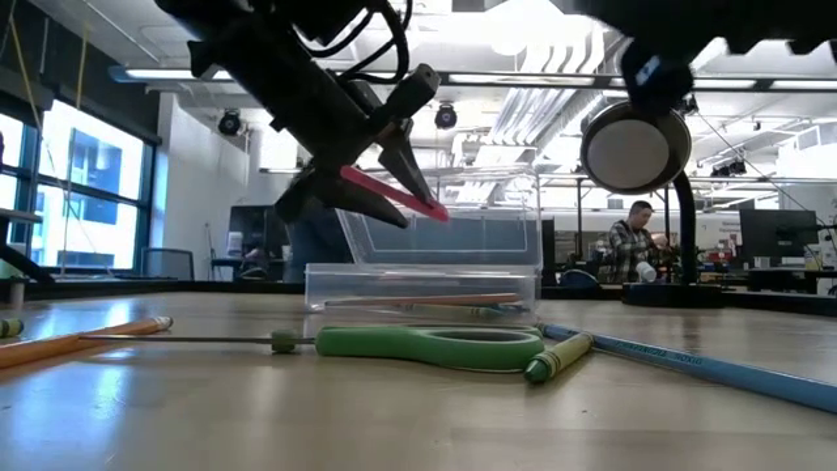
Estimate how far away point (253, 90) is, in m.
0.33
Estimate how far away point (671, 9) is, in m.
0.25
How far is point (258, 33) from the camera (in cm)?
30.7
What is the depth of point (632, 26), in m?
0.25
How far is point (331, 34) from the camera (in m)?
0.33
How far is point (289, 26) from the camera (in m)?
0.37
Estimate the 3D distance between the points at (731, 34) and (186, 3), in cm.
37.0
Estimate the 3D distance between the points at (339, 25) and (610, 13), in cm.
19.4
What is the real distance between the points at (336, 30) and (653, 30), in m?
0.22
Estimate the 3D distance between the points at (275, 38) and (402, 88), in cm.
10.1
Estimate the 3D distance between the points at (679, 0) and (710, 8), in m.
0.02
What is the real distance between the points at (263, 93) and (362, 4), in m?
0.10
